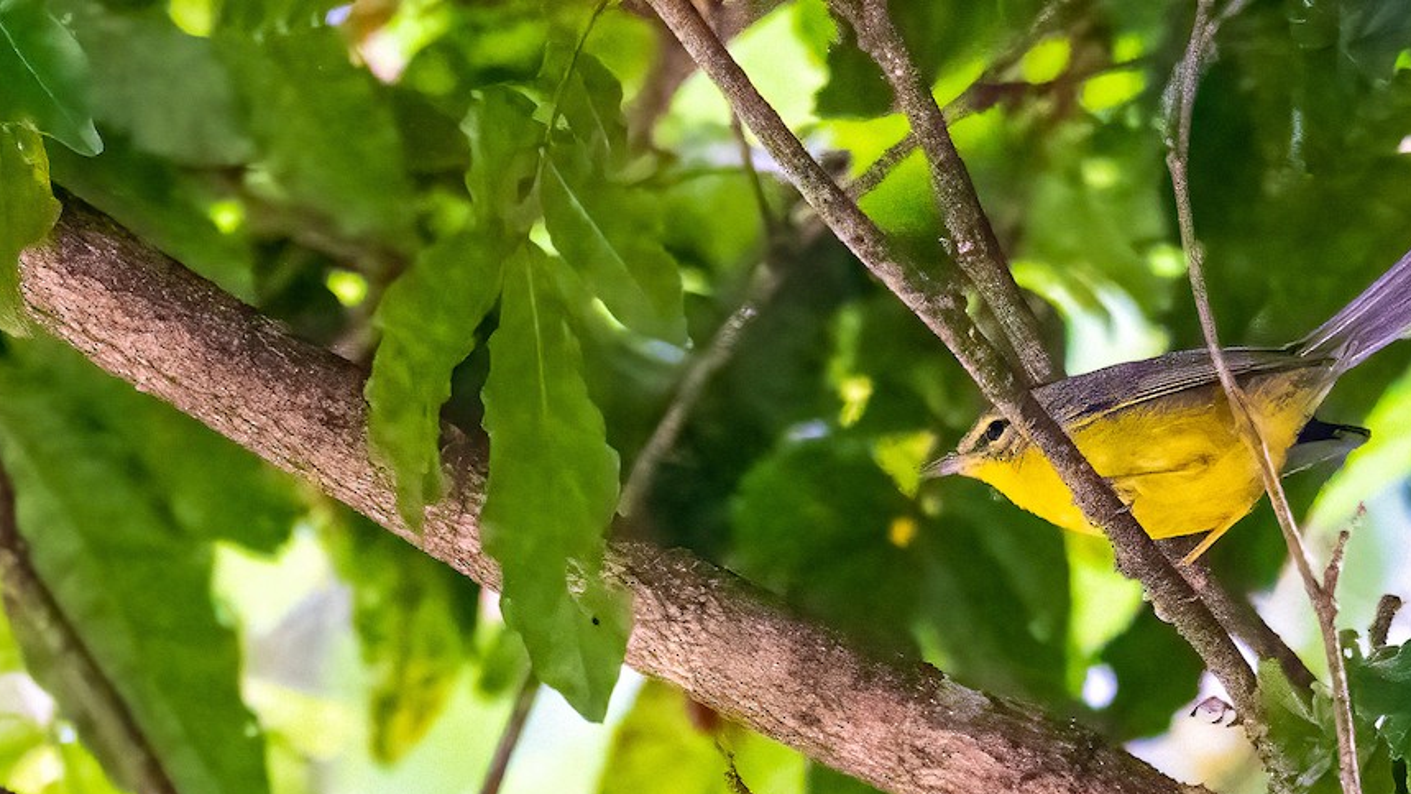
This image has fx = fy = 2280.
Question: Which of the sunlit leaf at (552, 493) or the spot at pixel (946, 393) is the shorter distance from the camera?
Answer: the sunlit leaf at (552, 493)

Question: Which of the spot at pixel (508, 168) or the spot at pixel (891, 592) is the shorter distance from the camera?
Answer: the spot at pixel (508, 168)

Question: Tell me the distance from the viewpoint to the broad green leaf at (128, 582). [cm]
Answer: 52.4 cm

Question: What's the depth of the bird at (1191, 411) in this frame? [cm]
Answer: 52.9 cm

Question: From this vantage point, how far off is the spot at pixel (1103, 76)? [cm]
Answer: 53.0 cm

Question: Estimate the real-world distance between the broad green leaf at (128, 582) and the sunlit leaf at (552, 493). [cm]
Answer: 16.8 cm

